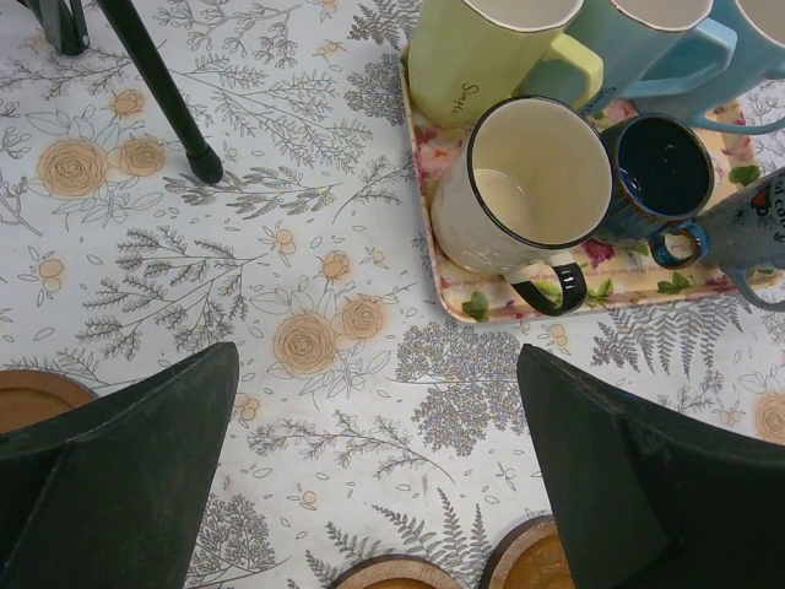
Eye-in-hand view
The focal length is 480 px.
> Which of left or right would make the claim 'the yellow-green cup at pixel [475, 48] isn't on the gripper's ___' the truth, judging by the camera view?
left
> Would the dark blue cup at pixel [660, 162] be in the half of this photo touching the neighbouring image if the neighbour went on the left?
no
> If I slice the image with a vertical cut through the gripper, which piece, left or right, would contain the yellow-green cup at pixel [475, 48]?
right
